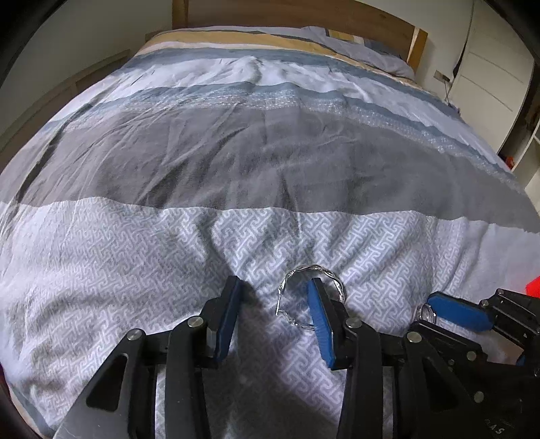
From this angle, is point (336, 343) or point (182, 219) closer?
point (336, 343)

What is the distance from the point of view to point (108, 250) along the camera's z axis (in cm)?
9.6

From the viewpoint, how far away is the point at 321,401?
0.069 metres

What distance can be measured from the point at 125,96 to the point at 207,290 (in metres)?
0.391

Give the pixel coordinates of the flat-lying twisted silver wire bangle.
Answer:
(313, 267)

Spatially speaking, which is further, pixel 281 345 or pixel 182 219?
pixel 182 219

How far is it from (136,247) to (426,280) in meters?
0.182

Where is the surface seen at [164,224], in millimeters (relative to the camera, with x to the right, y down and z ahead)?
(-65, -4, 112)

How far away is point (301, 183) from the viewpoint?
14.1 cm

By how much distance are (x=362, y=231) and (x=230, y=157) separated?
4.28 inches

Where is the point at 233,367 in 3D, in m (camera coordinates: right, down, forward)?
(-0.018, 0.059, 0.075)

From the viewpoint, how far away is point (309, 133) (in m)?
0.183

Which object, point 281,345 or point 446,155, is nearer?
point 281,345

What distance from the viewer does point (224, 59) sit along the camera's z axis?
1.378 ft

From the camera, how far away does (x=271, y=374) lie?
0.247 ft

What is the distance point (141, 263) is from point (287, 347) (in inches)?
3.40

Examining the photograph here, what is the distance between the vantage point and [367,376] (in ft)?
0.160

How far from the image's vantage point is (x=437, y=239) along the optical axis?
128 millimetres
